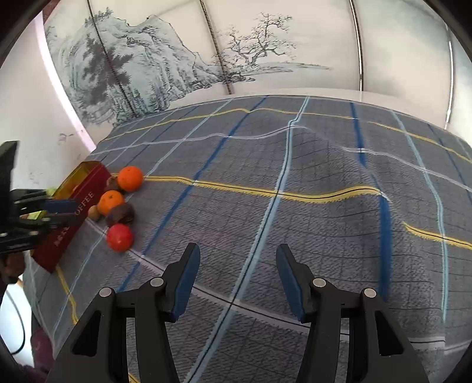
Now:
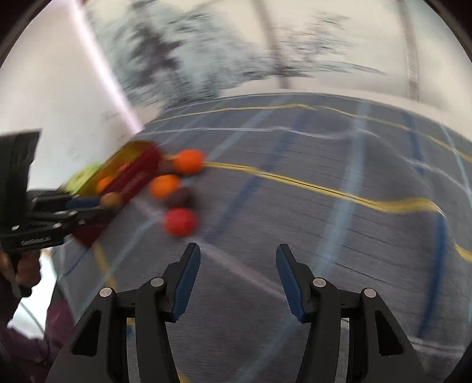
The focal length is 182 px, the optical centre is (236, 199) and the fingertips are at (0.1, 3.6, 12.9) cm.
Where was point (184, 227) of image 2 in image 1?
[125, 242]
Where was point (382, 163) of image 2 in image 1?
[315, 156]
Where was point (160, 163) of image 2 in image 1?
[108, 181]
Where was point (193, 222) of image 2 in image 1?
[132, 236]
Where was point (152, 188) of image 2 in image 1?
[99, 207]
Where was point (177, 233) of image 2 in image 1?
[119, 249]
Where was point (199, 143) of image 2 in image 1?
[142, 158]
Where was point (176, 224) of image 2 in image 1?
[118, 241]
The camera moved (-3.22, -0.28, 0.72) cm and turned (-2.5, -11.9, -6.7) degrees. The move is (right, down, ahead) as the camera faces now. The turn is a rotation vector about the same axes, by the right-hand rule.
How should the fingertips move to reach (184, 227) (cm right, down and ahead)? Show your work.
Match in image 1: (125, 242)
Lens distortion: too large to triangulate
Depth: about 17.2 cm
Right of the camera: about -5.1 cm
Down from the camera: about 2.8 cm
Offset = (right, down, depth) - fingertips = (-5.1, 2.8, 17.2) - (0.1, 3.6, 12.9) = (-5.2, -0.8, 4.3) cm
Would the fingertips close on that exact spot? no
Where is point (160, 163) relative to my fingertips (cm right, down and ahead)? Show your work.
Match in image 1: (108, 181)
Lens distortion: too large to triangulate
Depth: about 30.7 cm
Right of the camera: about -14.0 cm
Down from the camera: about -6.7 cm
Offset = (right, down, depth) - fingertips = (-14.0, -6.7, 30.7) - (0.1, 3.6, 12.9) = (-14.1, -10.3, 17.8) cm
Would the fingertips close on that exact spot? no
